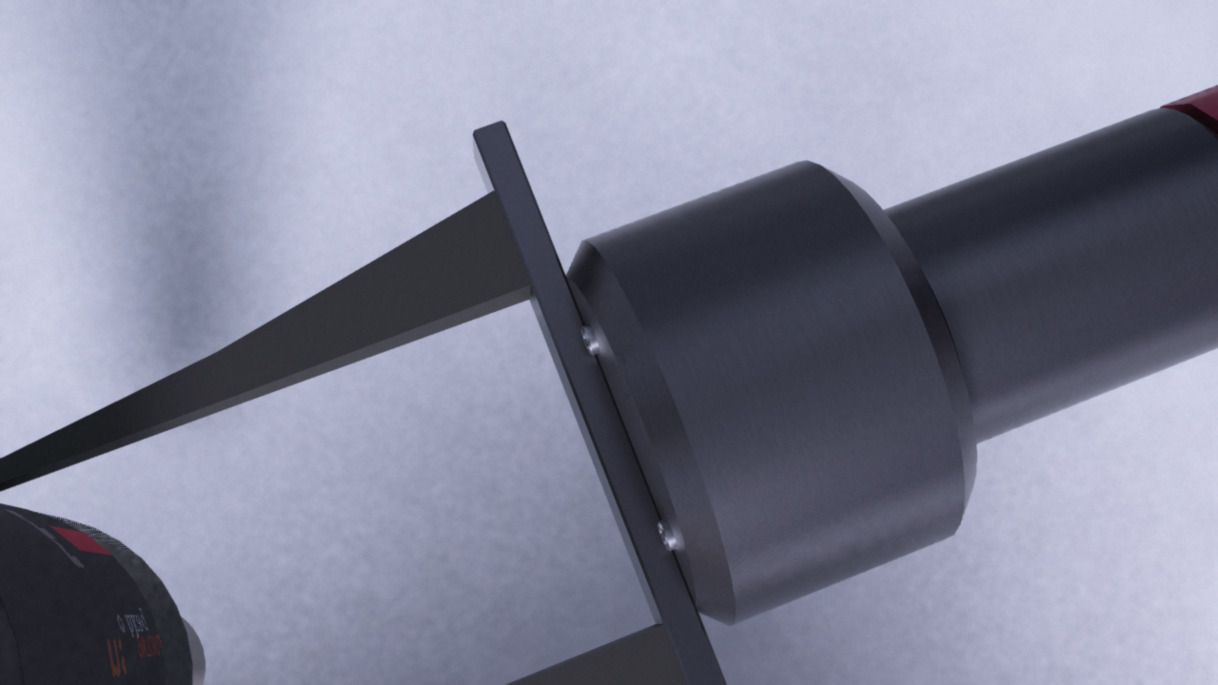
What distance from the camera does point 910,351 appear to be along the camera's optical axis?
0.233m

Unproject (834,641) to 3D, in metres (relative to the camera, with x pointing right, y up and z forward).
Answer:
(0.062, -0.083, 0.428)

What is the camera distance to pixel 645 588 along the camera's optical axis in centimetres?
25.9

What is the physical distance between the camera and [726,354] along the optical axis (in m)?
0.231

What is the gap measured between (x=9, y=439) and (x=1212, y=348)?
319 millimetres

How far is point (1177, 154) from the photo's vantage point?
10.15 inches

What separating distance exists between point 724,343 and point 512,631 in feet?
0.712

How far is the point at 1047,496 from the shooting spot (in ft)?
1.417

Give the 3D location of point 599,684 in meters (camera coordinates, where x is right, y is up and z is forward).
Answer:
(-0.001, -0.055, 0.250)

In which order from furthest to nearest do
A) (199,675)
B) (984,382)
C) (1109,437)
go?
(1109,437) → (199,675) → (984,382)

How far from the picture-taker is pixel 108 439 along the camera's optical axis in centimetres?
25.3

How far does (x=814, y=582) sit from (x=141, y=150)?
271 mm

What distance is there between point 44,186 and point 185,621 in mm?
148

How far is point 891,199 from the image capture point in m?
0.440

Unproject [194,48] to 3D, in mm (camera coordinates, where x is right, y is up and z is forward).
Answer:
(-119, 84, 444)

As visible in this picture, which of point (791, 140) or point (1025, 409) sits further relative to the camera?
point (791, 140)

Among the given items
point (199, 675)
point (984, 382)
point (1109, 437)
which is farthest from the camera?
point (1109, 437)

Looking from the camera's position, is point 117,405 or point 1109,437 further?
point 1109,437

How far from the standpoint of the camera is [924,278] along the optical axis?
0.240 m

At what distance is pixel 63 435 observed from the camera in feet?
0.829

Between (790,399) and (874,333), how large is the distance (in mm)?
16

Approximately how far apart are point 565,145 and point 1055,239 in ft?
0.695

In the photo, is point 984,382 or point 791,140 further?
point 791,140
